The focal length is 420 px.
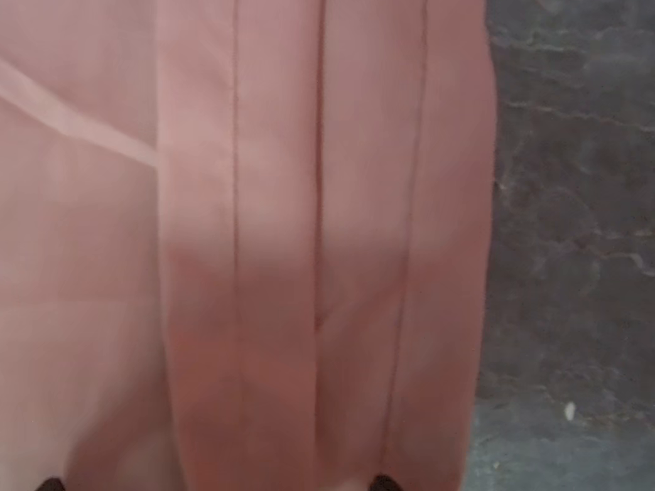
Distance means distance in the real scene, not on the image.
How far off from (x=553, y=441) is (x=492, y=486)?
2.7 cm

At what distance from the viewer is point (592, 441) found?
18.4 cm

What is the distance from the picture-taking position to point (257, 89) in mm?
104

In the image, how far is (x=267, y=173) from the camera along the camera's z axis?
0.11 m

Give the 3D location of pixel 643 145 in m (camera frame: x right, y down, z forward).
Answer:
(0.104, -0.031, 0.184)

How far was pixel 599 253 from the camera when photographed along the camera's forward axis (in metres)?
0.18

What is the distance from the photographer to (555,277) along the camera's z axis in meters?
0.17

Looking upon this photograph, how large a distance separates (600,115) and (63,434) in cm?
19.3

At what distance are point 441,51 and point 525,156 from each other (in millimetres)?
56

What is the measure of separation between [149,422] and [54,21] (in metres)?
0.09

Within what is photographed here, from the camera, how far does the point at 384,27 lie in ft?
0.39

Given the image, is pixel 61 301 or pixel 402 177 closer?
pixel 61 301

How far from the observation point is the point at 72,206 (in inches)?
3.43

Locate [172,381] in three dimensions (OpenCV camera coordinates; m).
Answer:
(-0.038, 0.031, 0.097)

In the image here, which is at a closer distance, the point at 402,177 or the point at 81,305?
the point at 81,305

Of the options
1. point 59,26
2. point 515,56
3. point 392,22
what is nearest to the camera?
point 59,26

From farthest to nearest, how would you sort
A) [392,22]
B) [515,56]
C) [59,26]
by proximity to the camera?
1. [515,56]
2. [392,22]
3. [59,26]

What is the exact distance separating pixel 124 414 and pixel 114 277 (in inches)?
1.26

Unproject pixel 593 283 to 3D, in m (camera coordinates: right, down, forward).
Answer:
(0.089, 0.013, 0.180)

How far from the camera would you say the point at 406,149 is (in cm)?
12.4

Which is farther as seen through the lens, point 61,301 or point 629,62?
point 629,62

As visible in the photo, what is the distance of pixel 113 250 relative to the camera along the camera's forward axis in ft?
0.30

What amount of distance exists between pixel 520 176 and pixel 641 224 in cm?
5.1
